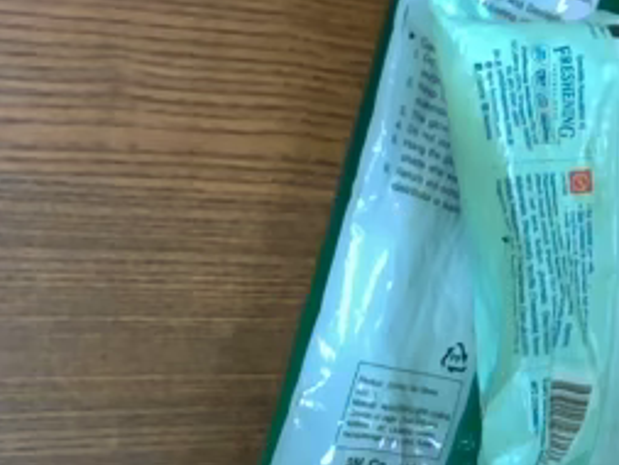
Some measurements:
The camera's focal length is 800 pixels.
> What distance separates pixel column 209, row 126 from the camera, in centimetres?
20.5
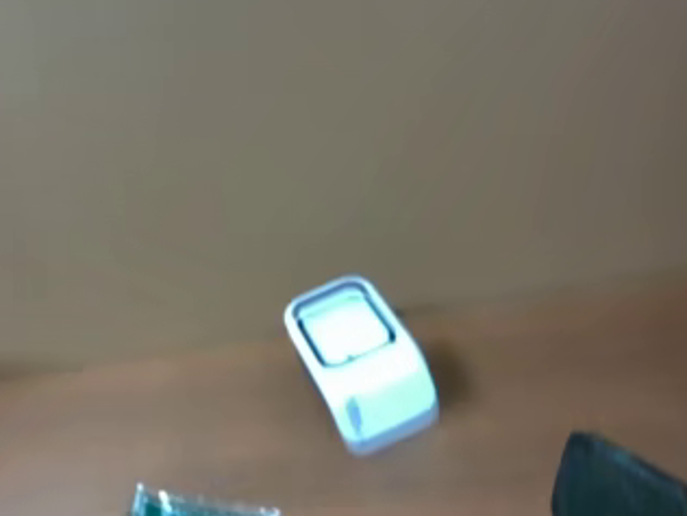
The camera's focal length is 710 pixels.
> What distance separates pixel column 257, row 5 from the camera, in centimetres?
60.7
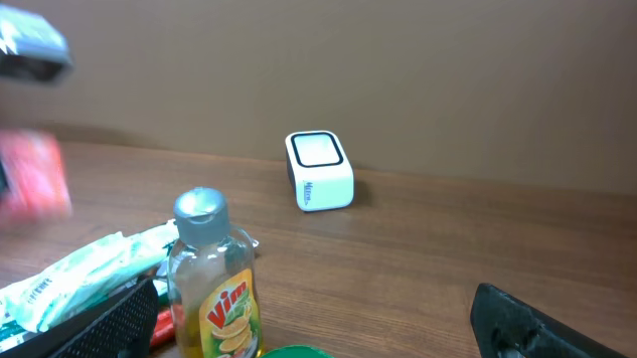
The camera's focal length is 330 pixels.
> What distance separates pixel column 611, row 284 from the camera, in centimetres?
36.4
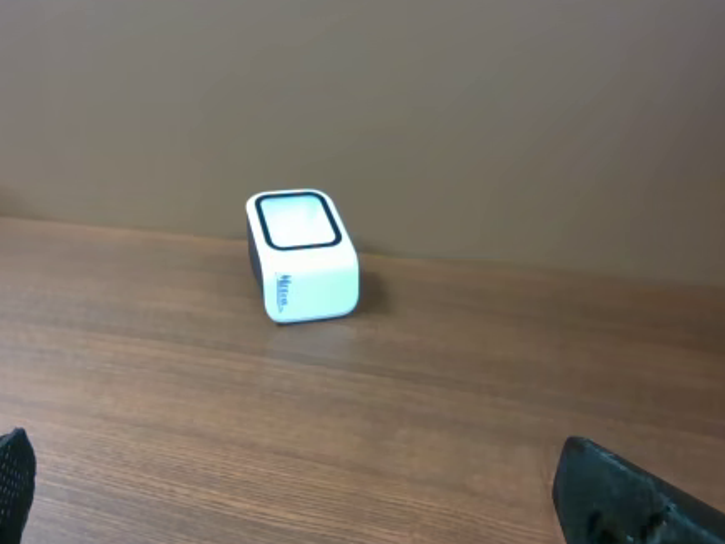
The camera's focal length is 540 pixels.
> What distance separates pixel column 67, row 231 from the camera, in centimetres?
65.5
